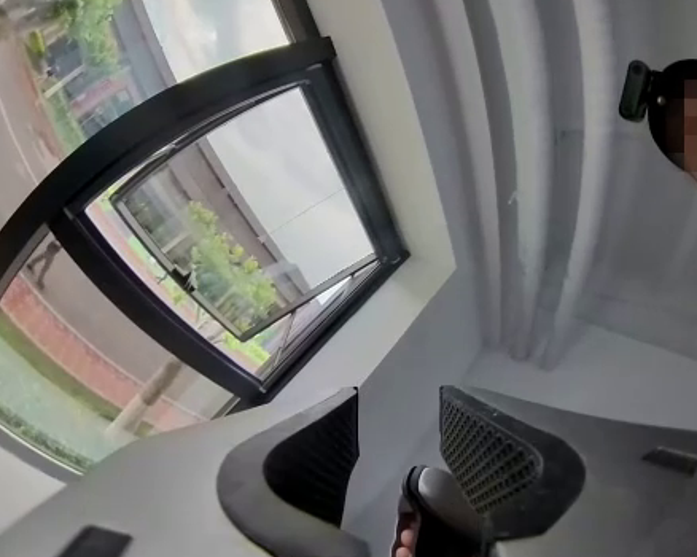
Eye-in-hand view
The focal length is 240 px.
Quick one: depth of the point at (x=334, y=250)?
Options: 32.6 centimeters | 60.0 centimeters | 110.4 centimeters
110.4 centimeters
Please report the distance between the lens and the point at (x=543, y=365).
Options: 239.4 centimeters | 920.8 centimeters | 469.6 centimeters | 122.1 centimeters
122.1 centimeters
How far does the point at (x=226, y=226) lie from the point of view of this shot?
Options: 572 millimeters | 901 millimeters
901 millimeters
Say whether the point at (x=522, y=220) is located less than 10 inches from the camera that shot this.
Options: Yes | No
No
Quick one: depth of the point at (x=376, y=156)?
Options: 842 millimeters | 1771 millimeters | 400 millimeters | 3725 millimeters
842 millimeters
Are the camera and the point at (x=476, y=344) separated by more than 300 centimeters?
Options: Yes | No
No
